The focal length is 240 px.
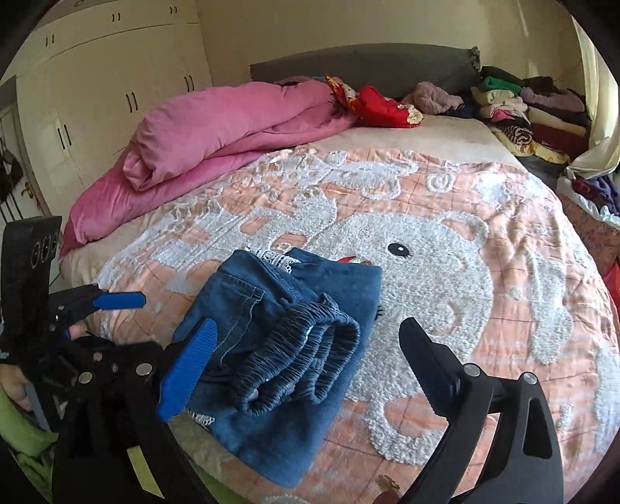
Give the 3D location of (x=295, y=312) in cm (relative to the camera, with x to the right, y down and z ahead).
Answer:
(-0.9, 4.6, 18.5)

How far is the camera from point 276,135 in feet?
2.45

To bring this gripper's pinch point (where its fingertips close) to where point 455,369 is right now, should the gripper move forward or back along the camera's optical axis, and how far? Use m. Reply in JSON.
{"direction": "back", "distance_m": 0.062}

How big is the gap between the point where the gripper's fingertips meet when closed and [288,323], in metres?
0.06

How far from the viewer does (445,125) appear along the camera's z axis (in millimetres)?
940

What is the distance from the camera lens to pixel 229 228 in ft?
1.37

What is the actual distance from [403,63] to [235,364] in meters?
2.15

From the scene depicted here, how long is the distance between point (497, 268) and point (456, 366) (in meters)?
0.26

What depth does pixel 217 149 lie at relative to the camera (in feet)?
1.98

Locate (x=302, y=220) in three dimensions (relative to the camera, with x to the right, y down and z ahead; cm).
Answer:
(-0.8, -5.7, 39.3)

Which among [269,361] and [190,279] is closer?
[269,361]

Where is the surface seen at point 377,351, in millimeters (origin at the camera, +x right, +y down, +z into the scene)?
(65, 91, 203)

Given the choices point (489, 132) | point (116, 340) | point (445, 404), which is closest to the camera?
point (445, 404)

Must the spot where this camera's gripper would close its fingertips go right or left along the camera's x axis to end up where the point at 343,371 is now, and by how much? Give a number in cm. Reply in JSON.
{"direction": "right", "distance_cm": 3.0}

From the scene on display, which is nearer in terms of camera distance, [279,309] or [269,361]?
[269,361]

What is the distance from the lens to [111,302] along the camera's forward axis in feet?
0.58

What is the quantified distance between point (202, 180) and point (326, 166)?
39.8 centimetres

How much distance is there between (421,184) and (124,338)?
603mm

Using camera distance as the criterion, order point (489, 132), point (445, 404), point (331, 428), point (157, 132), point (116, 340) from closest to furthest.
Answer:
1. point (445, 404)
2. point (331, 428)
3. point (116, 340)
4. point (157, 132)
5. point (489, 132)

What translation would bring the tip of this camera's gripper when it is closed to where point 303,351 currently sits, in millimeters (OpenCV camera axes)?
(-4, 38, 44)

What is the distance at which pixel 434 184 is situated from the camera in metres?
0.43

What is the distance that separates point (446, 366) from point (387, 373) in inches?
5.24

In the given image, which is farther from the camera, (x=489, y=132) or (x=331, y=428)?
(x=489, y=132)

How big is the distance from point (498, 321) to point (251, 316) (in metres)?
0.26

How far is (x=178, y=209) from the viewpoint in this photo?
1.671 ft

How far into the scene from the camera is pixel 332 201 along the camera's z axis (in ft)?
1.40

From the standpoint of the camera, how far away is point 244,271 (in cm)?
25.4
